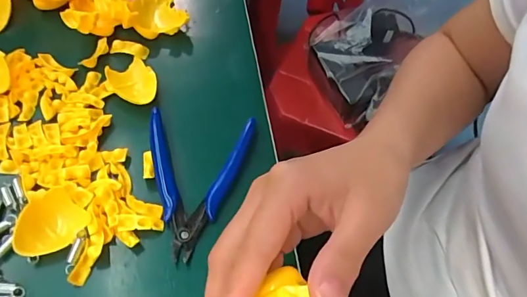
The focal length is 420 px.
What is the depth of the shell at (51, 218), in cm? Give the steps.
Opposite edges: (14, 251), (70, 195)
True span ~ 5.2 cm
Span in the image = sqrt((70 - 14)**2 + (251 - 195)**2) = 79 px
Distance = focal length * true span / span in the image = 420 * 5.2 / 79 = 27.6 cm
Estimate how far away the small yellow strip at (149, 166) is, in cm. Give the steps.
Opposite edges: (148, 150), (149, 179)
True span ~ 2.2 cm
Span in the image = sqrt((149 - 148)**2 + (179 - 150)**2) = 29 px
Distance = focal length * true span / span in the image = 420 * 2.2 / 29 = 31.9 cm
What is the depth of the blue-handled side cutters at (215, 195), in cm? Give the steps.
Opposite edges: (253, 118), (175, 263)
True span ~ 11.9 cm
Span in the image = sqrt((253 - 175)**2 + (263 - 118)**2) = 165 px
Distance = focal length * true span / span in the image = 420 * 11.9 / 165 = 30.3 cm
